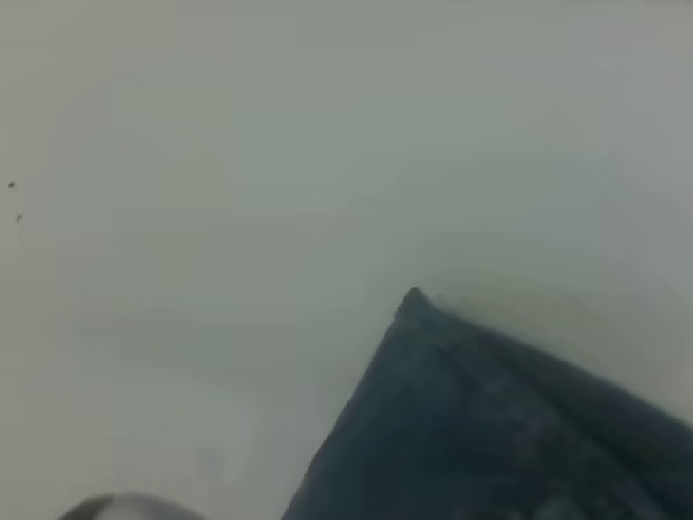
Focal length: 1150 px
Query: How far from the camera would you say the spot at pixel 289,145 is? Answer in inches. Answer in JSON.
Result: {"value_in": 24.2}
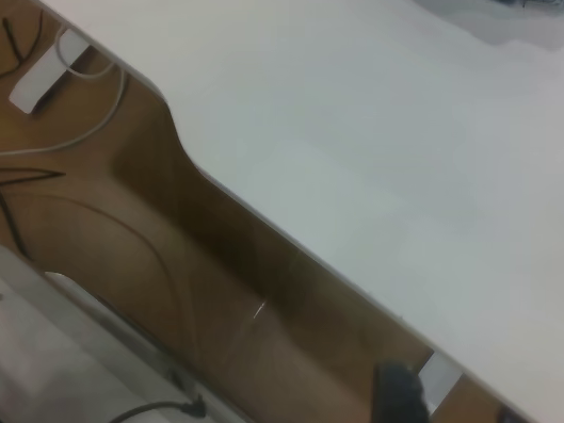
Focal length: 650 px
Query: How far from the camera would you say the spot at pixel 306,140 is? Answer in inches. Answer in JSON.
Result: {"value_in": 15.9}
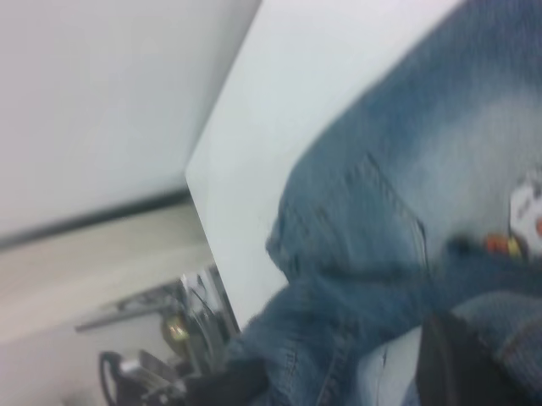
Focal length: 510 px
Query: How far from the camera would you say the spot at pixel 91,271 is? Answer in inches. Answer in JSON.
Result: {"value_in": 36.9}
